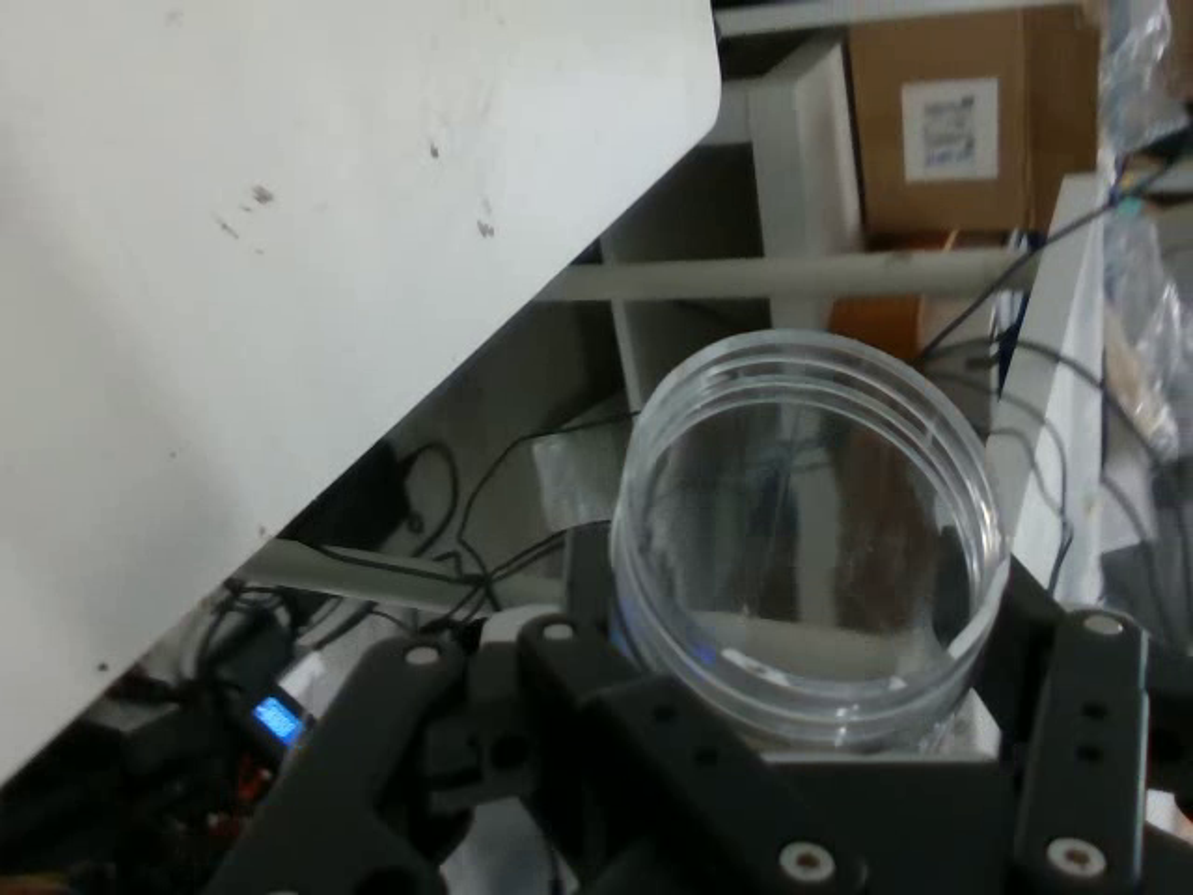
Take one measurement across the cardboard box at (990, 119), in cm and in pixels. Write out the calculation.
Actual size ≈ 23.5 cm
Edges: (856, 124), (1094, 116)
Size in pixels = sqrt((1094 - 856)^2 + (124 - 116)^2) = 238 px
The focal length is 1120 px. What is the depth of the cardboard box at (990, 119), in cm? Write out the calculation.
Depth = focal length * actual size / size in pixels = 1120 * 23.5 / 238 = 110.6 cm
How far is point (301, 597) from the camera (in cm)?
114.5
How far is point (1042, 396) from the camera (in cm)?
77.4
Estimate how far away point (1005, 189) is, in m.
1.183
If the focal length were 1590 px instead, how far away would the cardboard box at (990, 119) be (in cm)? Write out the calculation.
Depth = focal length * actual size / size in pixels = 1590 * 23.5 / 238 = 157.0 cm
